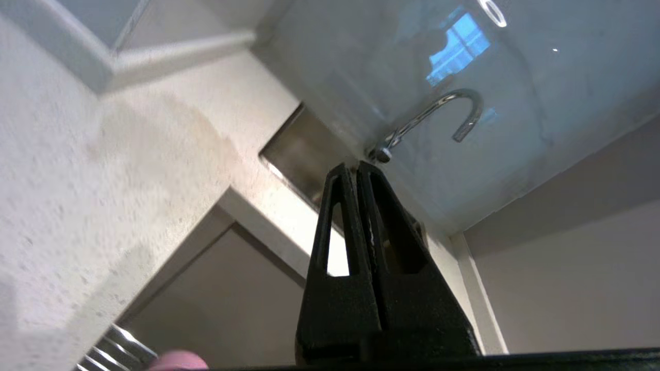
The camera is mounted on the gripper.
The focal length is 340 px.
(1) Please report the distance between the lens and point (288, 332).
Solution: roughly 62.2 centimeters
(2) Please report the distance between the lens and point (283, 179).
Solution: roughly 56.5 centimeters
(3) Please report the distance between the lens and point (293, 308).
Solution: roughly 58.8 centimeters
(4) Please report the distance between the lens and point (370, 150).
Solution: roughly 99.6 centimeters
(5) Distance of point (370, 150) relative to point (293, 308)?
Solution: roughly 55.2 centimeters
